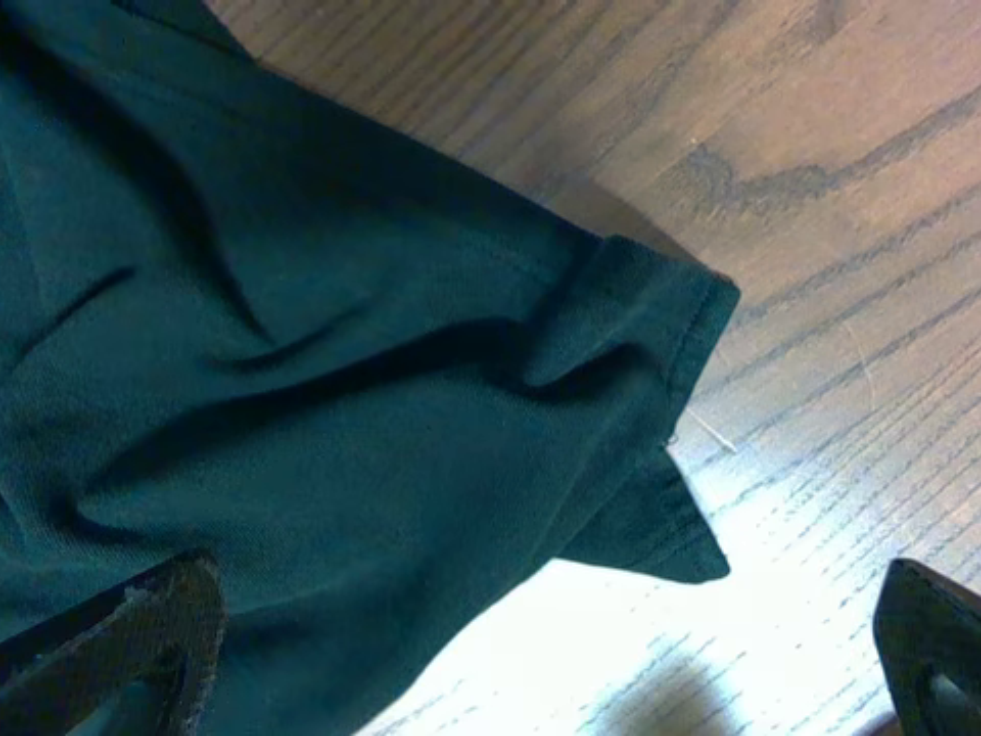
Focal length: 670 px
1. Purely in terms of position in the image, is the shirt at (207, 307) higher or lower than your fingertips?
In the image, the shirt at (207, 307) appears higher than the fingertips.
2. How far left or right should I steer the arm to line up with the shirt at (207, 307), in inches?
Roughly 3.9 in left for the shirt at (207, 307).
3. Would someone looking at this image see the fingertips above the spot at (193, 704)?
Yes.
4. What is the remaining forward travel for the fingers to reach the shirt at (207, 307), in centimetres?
10.9 cm more.
